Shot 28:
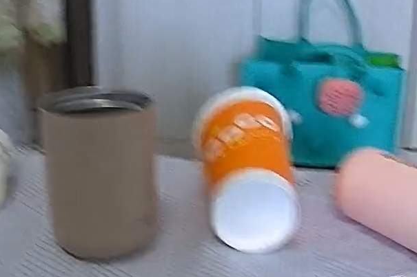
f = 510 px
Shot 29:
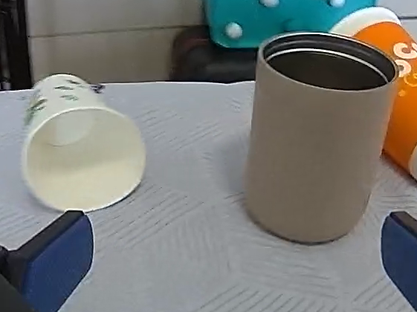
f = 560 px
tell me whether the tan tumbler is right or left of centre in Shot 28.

left

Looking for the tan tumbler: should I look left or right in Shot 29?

right

